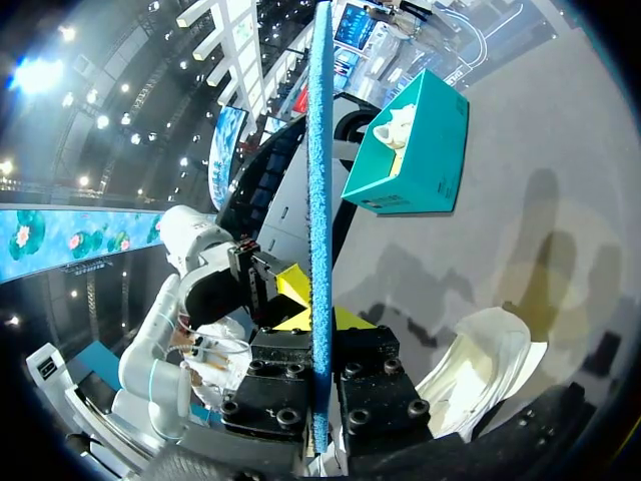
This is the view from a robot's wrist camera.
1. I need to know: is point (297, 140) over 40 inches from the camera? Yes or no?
yes
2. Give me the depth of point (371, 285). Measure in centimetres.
56.8 centimetres
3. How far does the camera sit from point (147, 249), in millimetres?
5125 millimetres
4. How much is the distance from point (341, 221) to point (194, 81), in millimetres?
6019 millimetres
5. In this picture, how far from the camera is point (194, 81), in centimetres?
416.3 centimetres
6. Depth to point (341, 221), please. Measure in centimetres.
273.8 centimetres
